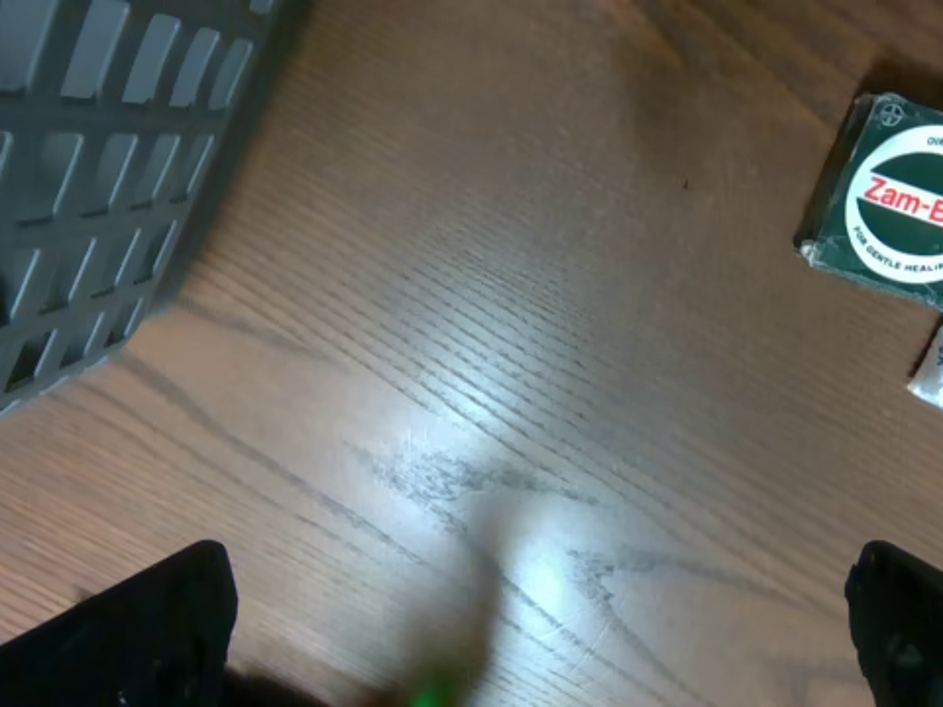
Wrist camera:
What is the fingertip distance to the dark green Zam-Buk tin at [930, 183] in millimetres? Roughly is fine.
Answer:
roughly 216 millimeters
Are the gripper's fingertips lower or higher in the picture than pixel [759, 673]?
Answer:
higher
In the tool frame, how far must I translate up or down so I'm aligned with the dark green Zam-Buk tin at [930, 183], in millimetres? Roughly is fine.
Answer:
28 millimeters up
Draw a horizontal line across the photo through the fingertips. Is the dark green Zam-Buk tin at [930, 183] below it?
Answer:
no
